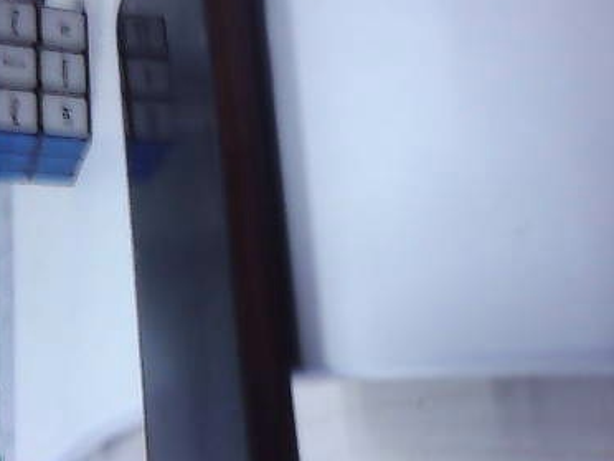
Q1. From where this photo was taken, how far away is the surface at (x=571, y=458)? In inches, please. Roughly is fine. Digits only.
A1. 6

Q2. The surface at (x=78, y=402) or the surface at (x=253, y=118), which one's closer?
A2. surface at (x=253, y=118)

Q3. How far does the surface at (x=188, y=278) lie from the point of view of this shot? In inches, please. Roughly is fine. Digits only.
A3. 6

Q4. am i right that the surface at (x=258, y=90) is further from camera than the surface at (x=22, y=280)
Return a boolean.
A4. False

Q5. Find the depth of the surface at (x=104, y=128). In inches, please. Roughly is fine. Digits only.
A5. 11

